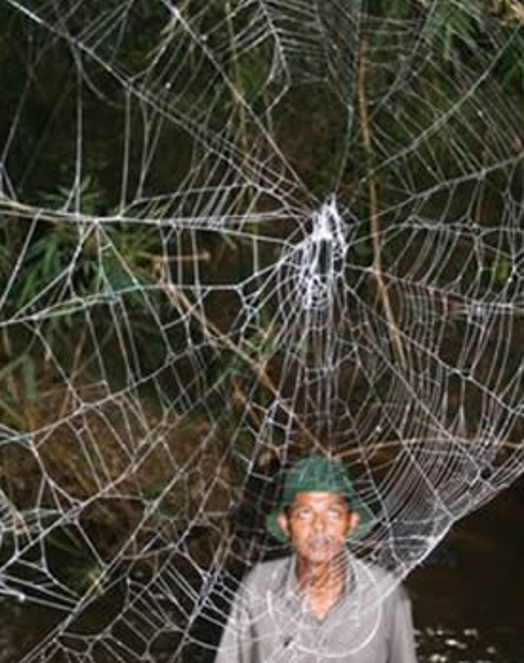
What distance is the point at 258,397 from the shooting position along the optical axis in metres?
3.21

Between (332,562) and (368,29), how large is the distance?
99cm

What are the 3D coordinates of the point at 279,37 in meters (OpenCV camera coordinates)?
(0.03, -0.54, 2.17)

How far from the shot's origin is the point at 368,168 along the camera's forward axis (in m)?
2.30

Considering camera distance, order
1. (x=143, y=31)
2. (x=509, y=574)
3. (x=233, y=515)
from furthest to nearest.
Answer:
(x=509, y=574) → (x=233, y=515) → (x=143, y=31)

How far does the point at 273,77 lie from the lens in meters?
2.32

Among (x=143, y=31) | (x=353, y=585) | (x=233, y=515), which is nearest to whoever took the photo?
(x=353, y=585)

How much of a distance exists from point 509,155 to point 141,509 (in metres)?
1.72

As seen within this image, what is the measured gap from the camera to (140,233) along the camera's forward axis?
2.90 metres

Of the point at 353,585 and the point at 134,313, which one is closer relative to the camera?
the point at 353,585

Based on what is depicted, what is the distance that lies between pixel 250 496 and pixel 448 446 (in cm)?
91

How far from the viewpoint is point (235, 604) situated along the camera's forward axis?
1902 mm

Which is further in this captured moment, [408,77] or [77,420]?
[77,420]

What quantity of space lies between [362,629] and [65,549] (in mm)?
1750

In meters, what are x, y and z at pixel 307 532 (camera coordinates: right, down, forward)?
(0.07, 0.31, 1.76)

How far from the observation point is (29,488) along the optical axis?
3.57 metres

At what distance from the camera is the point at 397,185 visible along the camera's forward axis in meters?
2.72

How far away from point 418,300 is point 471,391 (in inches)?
68.1

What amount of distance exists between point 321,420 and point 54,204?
92 cm

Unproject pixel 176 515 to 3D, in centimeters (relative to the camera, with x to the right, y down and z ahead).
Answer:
(-24, 51, 315)

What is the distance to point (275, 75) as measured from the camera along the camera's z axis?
234 cm

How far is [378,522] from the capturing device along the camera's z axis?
2013mm

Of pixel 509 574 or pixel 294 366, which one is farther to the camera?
pixel 509 574
